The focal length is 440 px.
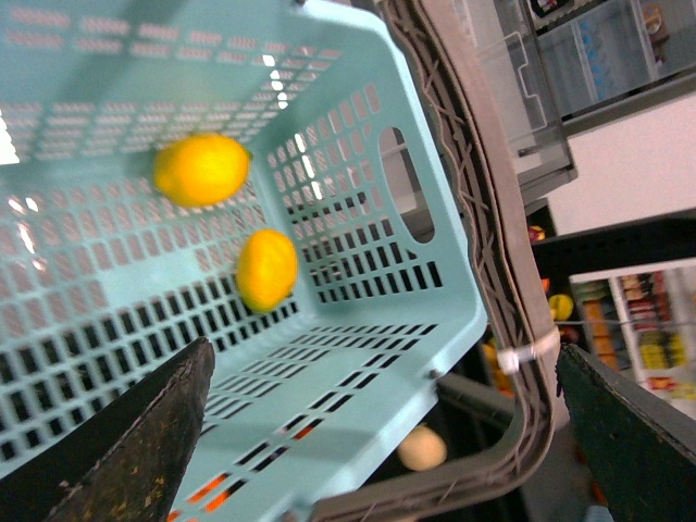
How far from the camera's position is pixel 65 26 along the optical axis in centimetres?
21.1

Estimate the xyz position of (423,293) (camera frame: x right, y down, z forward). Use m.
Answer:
(0.070, 0.025, 0.400)

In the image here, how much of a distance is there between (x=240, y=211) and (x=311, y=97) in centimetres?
13.4

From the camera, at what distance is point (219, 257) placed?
41.7 centimetres

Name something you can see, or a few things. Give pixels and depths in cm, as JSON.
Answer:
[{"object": "pale blue basket", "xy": [457, 315], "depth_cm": 37.4}]

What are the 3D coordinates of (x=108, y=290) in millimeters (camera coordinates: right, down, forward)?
(-189, 20, 341)

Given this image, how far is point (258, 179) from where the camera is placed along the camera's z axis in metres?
0.46

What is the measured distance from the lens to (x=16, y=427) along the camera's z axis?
11.21 inches

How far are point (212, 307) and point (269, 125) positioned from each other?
0.18 metres

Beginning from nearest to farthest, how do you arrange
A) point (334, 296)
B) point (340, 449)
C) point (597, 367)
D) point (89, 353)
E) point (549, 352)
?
1. point (597, 367)
2. point (549, 352)
3. point (340, 449)
4. point (89, 353)
5. point (334, 296)

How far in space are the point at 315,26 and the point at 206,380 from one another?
0.29 meters

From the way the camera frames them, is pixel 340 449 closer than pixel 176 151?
Yes

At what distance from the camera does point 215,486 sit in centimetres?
23.2

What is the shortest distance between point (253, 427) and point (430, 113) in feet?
0.73

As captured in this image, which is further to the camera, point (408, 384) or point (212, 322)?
point (212, 322)

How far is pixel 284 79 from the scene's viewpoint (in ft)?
1.20

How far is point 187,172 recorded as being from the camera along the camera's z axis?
0.35m

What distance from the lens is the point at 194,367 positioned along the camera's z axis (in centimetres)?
8.8
